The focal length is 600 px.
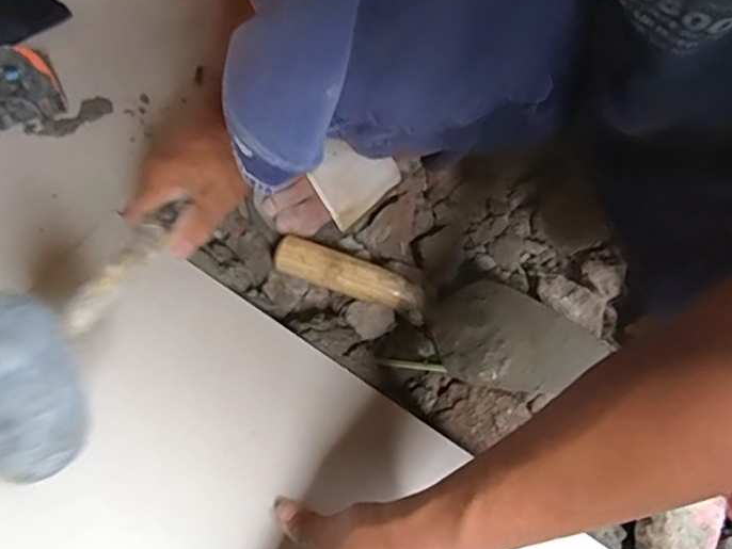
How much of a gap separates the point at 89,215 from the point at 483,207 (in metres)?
0.376

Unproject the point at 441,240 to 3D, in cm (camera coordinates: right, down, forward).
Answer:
(7.1, -3.1, 57.9)

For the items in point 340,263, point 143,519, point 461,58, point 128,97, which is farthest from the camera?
point 128,97

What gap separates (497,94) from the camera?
0.310 m

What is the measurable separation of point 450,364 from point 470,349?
2.1cm

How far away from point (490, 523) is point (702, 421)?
113mm

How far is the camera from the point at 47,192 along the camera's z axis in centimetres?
51.5

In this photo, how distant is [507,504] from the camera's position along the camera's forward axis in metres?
0.291

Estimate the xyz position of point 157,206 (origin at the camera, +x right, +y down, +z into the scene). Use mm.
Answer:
(-136, -44, 386)

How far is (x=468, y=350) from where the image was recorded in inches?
20.58

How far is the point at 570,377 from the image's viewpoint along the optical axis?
1.670 ft

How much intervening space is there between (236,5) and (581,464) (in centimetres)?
36.6

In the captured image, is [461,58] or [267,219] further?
[267,219]

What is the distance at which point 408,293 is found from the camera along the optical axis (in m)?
0.505

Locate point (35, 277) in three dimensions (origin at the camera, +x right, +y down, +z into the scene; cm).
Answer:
(-26.9, 0.3, 47.5)

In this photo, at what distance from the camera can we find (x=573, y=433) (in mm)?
274

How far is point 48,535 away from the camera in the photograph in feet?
1.313

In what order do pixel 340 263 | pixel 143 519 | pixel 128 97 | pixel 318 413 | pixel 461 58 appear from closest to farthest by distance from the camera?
1. pixel 461 58
2. pixel 143 519
3. pixel 318 413
4. pixel 340 263
5. pixel 128 97

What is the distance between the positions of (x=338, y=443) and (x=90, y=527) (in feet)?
0.608

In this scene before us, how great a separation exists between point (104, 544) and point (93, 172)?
1.055ft

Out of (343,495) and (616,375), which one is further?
(343,495)

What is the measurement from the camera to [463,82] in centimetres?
29.1

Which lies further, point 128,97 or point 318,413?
point 128,97
